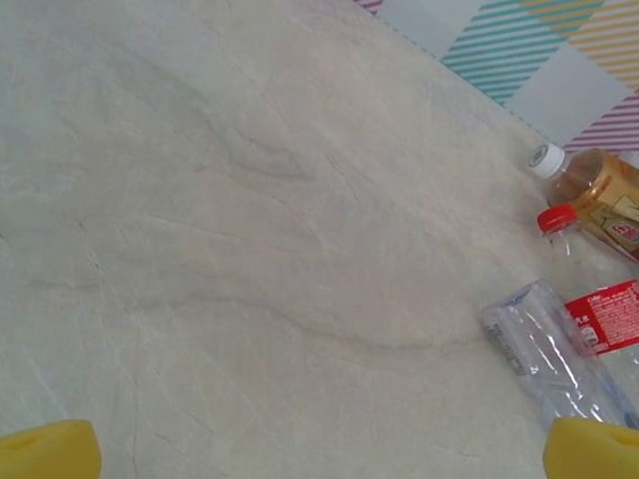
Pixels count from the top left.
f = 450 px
Placing a thin print of this photo face down on a lightbox and looking down through the paper, which side would the red cap at (555,219) appear on: left or right?
Left
After turning this image 90 degrees to the right, is the red cap at (555,219) in the top or bottom half?
Bottom
If this photo were rotated 180 degrees, which side would the bottle at (625,207) be on, left or right?
Left
